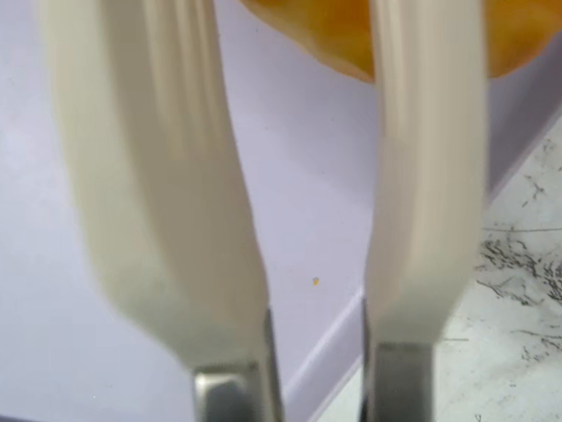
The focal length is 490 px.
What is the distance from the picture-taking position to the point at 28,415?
0.169m

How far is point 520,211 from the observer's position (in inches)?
6.07

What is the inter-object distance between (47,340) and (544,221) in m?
0.159

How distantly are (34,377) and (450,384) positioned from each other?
148 mm

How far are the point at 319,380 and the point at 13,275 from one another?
0.098 metres

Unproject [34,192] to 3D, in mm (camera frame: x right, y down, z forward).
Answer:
(-59, -5, 127)

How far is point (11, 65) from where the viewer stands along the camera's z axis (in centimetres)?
11.0

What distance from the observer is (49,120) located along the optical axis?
117 mm

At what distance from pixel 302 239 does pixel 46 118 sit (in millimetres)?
71

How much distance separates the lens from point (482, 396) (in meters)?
0.206

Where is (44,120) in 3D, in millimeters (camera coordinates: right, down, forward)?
(-53, -20, 117)

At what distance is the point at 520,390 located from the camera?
0.681 feet

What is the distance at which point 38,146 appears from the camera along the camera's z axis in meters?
0.120

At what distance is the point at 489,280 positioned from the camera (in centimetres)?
17.0

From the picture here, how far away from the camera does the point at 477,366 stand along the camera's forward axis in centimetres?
19.4

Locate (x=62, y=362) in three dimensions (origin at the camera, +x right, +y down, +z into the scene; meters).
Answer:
(-0.064, 0.041, 0.158)
